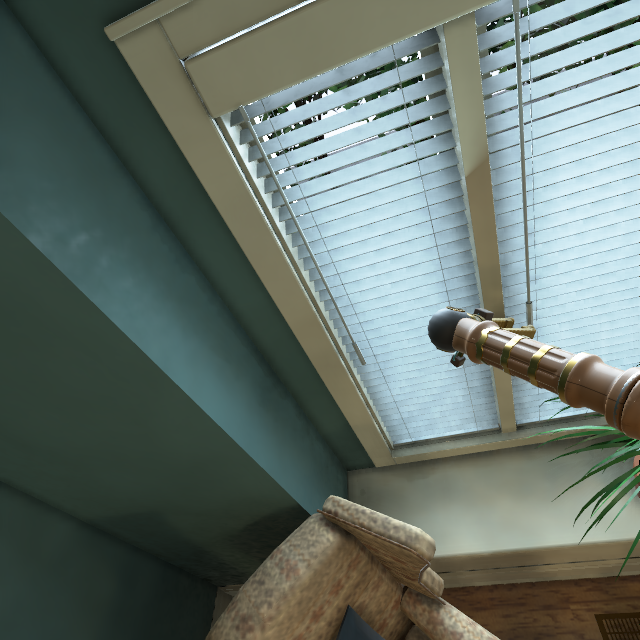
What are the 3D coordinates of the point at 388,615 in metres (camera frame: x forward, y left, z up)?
(1.362, -0.219, -0.946)

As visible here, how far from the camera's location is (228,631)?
1062 millimetres

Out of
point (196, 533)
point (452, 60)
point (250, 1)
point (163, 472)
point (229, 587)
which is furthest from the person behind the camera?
point (229, 587)

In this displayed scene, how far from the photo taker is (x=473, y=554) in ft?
4.92

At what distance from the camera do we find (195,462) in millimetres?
1140

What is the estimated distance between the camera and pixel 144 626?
160.5 cm

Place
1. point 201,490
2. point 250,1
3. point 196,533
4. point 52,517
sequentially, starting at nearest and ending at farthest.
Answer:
point 250,1 → point 201,490 → point 52,517 → point 196,533

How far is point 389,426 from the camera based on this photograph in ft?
5.48

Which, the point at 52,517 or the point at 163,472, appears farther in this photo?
the point at 52,517

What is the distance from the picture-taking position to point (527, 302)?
110.6 centimetres

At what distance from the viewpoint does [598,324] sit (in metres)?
1.25

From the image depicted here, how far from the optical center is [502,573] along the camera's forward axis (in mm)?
1722

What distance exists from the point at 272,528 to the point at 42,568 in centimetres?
70.8

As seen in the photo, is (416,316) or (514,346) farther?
(416,316)

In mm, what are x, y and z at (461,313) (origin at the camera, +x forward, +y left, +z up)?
(879, -292, 13)

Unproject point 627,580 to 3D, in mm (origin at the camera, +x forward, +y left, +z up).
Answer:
(1659, -1199, -1016)

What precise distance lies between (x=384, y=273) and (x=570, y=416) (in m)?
0.98

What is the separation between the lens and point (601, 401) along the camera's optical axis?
1.983ft

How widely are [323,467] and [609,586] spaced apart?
4.009ft

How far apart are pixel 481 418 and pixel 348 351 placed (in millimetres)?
644

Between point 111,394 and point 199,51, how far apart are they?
69.8 cm

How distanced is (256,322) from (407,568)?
2.656 ft

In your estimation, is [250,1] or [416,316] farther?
[416,316]
